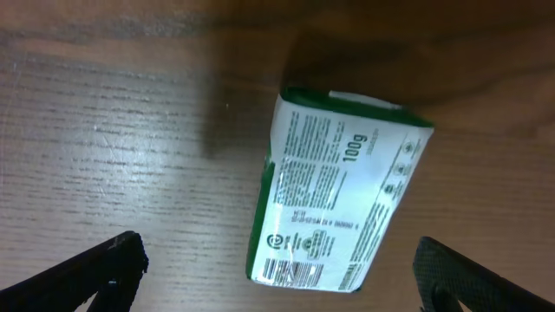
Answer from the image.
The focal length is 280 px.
Q: How far laterally do the gripper fingers have to travel to be aligned with the green-and-white soap packet?
[A] 23 mm to the left [B] 23 mm to the right
A: [B]
Q: How far ahead of the fingertips is the green-and-white soap packet, measured along the gripper's pointing direction?
[A] 19 mm [B] 40 mm
A: [A]
Q: how far is the green-and-white soap packet off the gripper line vertically in the hand cam
No need to be exact.
A: 10 mm up
